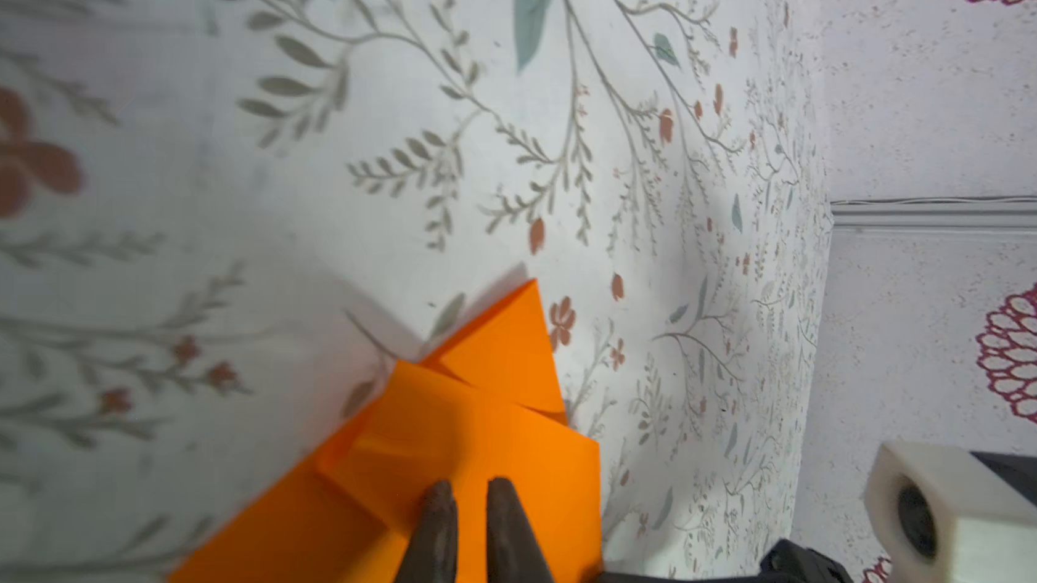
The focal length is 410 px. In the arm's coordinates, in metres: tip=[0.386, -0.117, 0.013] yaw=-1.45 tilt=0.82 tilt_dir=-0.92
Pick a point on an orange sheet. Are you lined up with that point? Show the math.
Orange sheet: pixel (295, 574)
Spot straight below the gripper: (435, 479)
Error right in the picture: about -0.036 m
Error up in the picture: about -0.004 m
Picture right, in the arm's axes = (cos(yaw), sin(yaw)) = (cos(-1.45), sin(-1.45)) = (0.121, -0.993)
Picture up, in the arm's axes = (-sin(yaw), cos(yaw)) = (0.993, 0.121)
Move = error right * picture right + error up * picture up = -0.036 * (0.121, -0.993) + (-0.004) * (0.993, 0.121) = (-0.008, 0.035) m
Goal = tip + move = (0.386, -0.117) + (-0.008, 0.035) = (0.378, -0.082) m
Length of the move = sqrt((-0.008)^2 + 0.035^2) = 0.036 m
Lined up (within 0.02 m)? 0.036 >= 0.02, so no
